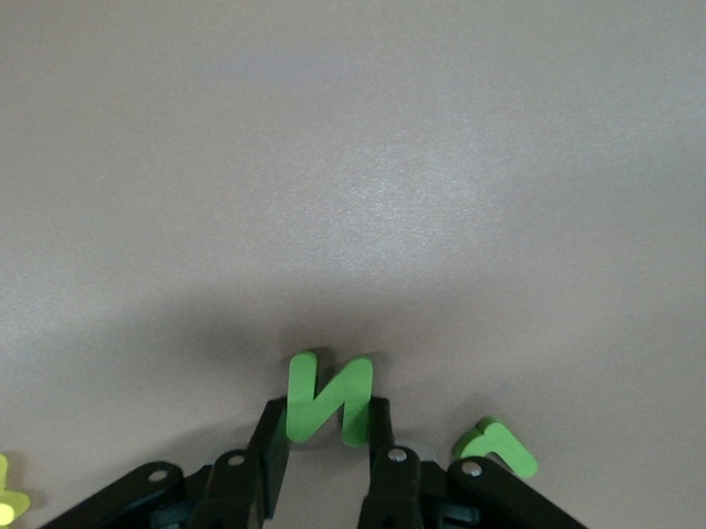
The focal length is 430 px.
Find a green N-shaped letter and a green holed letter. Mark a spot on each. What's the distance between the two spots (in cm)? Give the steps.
Green N-shaped letter: pixel (349, 390), depth ≈ 14.8 cm
Green holed letter: pixel (491, 438), depth ≈ 15.1 cm
Gap in the image plane ≈ 5.4 cm
Depth gap = 15.1 - 14.8 = 0.3 cm
Distance = √(gap in the image plane² + depth gap²) = √(5.4² + 0.3²) = 5.4 cm
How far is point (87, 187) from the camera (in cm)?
15.3
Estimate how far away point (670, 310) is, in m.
0.15
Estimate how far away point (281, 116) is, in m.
0.15
